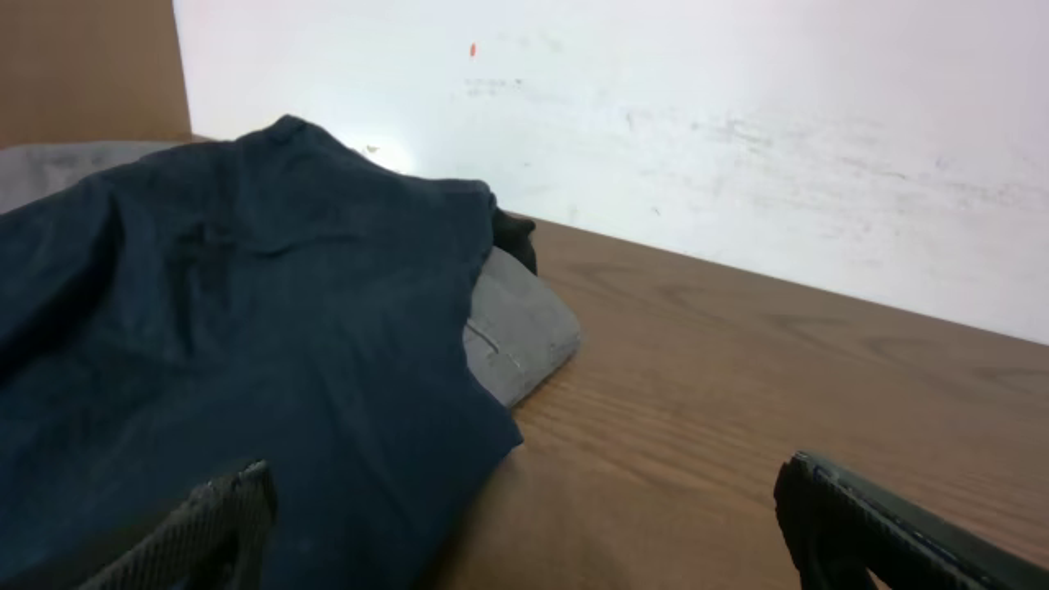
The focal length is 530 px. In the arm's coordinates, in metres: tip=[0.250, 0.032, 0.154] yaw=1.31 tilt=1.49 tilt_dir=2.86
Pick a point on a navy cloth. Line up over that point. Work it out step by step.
Navy cloth: pixel (238, 279)
Going straight down, the gripper lands: below the picture
Error right in the picture ≈ -0.160 m
Error up in the picture ≈ 0.223 m
Picture right, in the arm's axes = (cos(yaw), sin(yaw)) = (cos(1.31), sin(1.31)) = (0.258, 0.966)
Picture up, in the arm's axes = (-sin(yaw), cos(yaw)) = (-0.966, 0.258)
Move = error right × picture right + error up × picture up = -0.160 × (0.258, 0.966) + 0.223 × (-0.966, 0.258) = (-0.257, -0.097) m
New position = tip + move = (0.250, 0.032) + (-0.257, -0.097) = (-0.007, -0.065) m
Length of the move = √((-0.257)² + (-0.097)²) = 0.275 m
Lined up before the move (within 0.02 m)? 0.275 ≥ 0.02, so no
